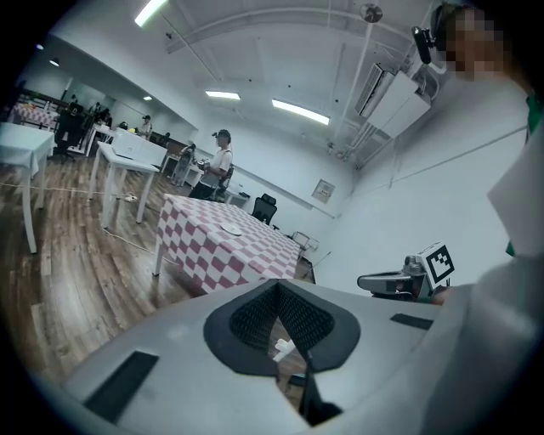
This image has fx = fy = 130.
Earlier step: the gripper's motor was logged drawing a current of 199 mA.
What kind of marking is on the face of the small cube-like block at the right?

A black-and-white square marker pattern

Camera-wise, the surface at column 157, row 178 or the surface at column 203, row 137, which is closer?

surface at column 157, row 178

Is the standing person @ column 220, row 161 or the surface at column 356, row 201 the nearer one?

standing person @ column 220, row 161

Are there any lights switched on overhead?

Yes, several are on.

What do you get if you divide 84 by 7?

Dividing 84 by 7 gives 12.

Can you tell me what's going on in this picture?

A fisheye view from a gripper shows a bright room with wood-look flooring, several tables, and people standing around, with another device held at the right.

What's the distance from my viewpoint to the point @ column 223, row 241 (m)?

0.65

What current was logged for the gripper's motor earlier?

The motor was logged drawing 199 mA.

